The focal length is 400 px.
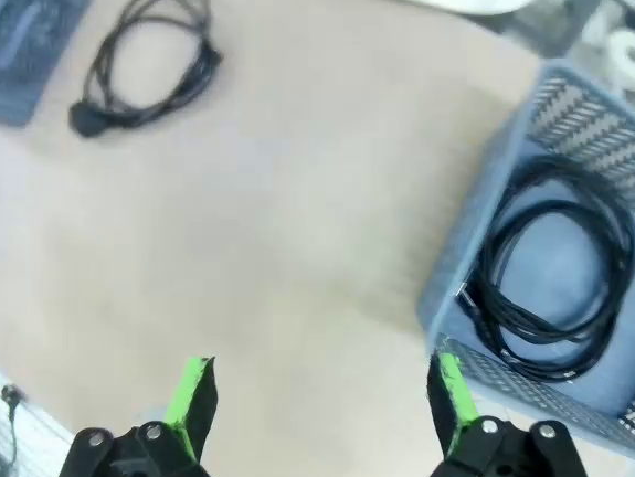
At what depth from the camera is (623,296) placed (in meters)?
0.301

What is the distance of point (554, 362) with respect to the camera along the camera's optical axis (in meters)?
0.323

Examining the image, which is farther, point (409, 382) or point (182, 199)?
point (182, 199)

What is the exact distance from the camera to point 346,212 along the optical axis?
34.8cm

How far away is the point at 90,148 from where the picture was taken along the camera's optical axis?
0.374m

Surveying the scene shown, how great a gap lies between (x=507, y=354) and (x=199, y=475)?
31.8 centimetres

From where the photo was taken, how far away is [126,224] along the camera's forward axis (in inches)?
14.47

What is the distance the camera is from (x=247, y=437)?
1.155ft

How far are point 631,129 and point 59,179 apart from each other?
0.540m

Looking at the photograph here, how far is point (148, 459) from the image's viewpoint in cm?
8.1

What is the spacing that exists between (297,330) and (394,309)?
0.088 meters

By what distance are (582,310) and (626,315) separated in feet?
0.201

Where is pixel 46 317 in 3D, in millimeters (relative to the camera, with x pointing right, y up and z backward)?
(-309, -87, -376)

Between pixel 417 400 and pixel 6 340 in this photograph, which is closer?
pixel 417 400

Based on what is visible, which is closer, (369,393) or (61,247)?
(369,393)

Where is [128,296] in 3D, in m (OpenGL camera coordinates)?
(-0.189, -0.057, -0.366)

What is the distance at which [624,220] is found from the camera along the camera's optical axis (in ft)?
0.988
